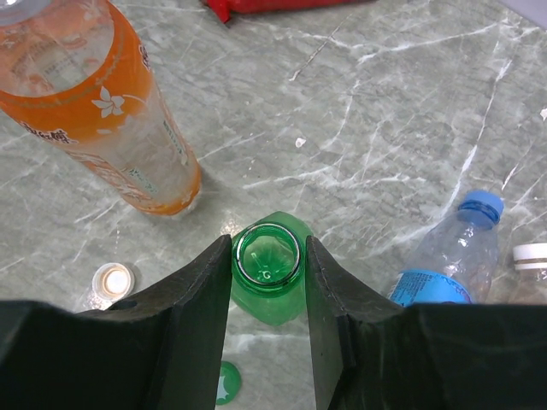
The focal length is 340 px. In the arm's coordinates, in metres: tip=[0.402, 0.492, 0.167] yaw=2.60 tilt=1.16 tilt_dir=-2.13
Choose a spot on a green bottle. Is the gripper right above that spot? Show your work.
Green bottle: at (268, 251)
Spot straight below the gripper: (267, 244)
Error right in the picture ≈ 0.001 m
Error up in the picture ≈ -0.003 m
Picture right, in the arm's axes = (cos(yaw), sin(yaw)) = (cos(2.60), sin(2.60)) = (-0.857, 0.516)
Picture up, in the arm's axes = (-sin(yaw), cos(yaw)) = (-0.516, -0.857)
Move = error right × picture right + error up × picture up = 0.001 × (-0.857, 0.516) + (-0.003) × (-0.516, -0.857) = (0.001, 0.003) m
Goal = tip + move = (0.402, 0.492) + (0.001, 0.003) = (0.403, 0.495) m
Length of the move = √(0.001² + 0.003²) = 0.003 m
Lined up (within 0.02 m)? 0.003 < 0.02, so yes
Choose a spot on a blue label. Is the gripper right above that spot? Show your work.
Blue label: at (419, 286)
Spot straight below the gripper: (267, 244)
Error right in the picture ≈ 0.104 m
Error up in the picture ≈ -0.014 m
Picture right, in the arm's axes = (cos(yaw), sin(yaw)) = (cos(2.60), sin(2.60)) = (-0.857, 0.516)
Picture up, in the arm's axes = (-sin(yaw), cos(yaw)) = (-0.516, -0.857)
Move = error right × picture right + error up × picture up = 0.104 × (-0.857, 0.516) + (-0.014) × (-0.516, -0.857) = (-0.082, 0.066) m
Goal = tip + move = (0.402, 0.492) + (-0.082, 0.066) = (0.320, 0.558) m
Length of the move = √((-0.082)² + 0.066²) = 0.105 m
Lined up (within 0.02 m)? 0.105 ≥ 0.02, so no
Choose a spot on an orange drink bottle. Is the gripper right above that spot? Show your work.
Orange drink bottle: at (79, 87)
Spot straight below the gripper: (267, 244)
Error right in the picture ≈ -0.072 m
Error up in the picture ≈ 0.054 m
Picture right, in the arm's axes = (cos(yaw), sin(yaw)) = (cos(2.60), sin(2.60)) = (-0.857, 0.516)
Picture up, in the arm's axes = (-sin(yaw), cos(yaw)) = (-0.516, -0.857)
Move = error right × picture right + error up × picture up = -0.072 × (-0.857, 0.516) + 0.054 × (-0.516, -0.857) = (0.034, -0.083) m
Goal = tip + move = (0.402, 0.492) + (0.034, -0.083) = (0.436, 0.409) m
Length of the move = √(0.034² + (-0.083)²) = 0.090 m
Lined up (within 0.02 m)? 0.090 ≥ 0.02, so no
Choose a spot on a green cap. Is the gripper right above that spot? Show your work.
Green cap: at (228, 388)
Spot straight below the gripper: (267, 244)
Error right in the picture ≈ -0.031 m
Error up in the picture ≈ -0.090 m
Picture right, in the arm's axes = (cos(yaw), sin(yaw)) = (cos(2.60), sin(2.60)) = (-0.857, 0.516)
Picture up, in the arm's axes = (-sin(yaw), cos(yaw)) = (-0.516, -0.857)
Move = error right × picture right + error up × picture up = -0.031 × (-0.857, 0.516) + (-0.090) × (-0.516, -0.857) = (0.073, 0.061) m
Goal = tip + move = (0.402, 0.492) + (0.073, 0.061) = (0.475, 0.553) m
Length of the move = √(0.073² + 0.061²) = 0.095 m
Lined up (within 0.02 m)? 0.095 ≥ 0.02, so no
